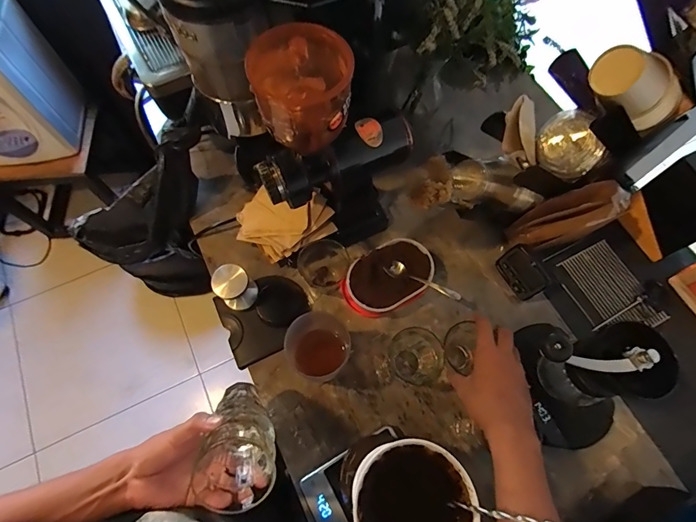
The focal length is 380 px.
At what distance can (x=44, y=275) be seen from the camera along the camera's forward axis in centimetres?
154.7

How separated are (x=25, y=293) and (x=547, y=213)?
1.87 m

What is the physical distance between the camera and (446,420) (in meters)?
0.56

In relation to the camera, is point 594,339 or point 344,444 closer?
point 594,339

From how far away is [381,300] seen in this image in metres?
0.59

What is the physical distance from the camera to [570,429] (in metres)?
0.54

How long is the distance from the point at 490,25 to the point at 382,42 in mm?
172

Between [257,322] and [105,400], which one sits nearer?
[257,322]

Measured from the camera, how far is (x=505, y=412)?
417 mm

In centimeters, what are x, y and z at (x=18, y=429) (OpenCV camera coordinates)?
(-117.3, 59.9, 134.0)

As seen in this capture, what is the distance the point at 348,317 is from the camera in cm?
62.4

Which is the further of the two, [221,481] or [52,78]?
[52,78]

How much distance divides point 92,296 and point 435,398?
1.54 m

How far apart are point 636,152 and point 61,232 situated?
1.96 meters

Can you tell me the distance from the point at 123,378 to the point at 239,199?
1147 millimetres

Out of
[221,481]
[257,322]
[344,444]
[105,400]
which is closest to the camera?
[221,481]

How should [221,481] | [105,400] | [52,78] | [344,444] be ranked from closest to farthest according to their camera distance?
1. [221,481]
2. [344,444]
3. [52,78]
4. [105,400]

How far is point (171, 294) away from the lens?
151.4cm

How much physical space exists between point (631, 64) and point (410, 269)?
1.232 feet

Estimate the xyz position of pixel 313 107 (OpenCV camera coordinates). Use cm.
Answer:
(-3.9, -17.0, 41.7)

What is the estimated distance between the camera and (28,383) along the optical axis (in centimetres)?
140.9

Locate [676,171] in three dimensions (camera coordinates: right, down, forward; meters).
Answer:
(0.506, -0.138, 0.579)

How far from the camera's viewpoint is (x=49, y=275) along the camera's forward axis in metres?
1.55
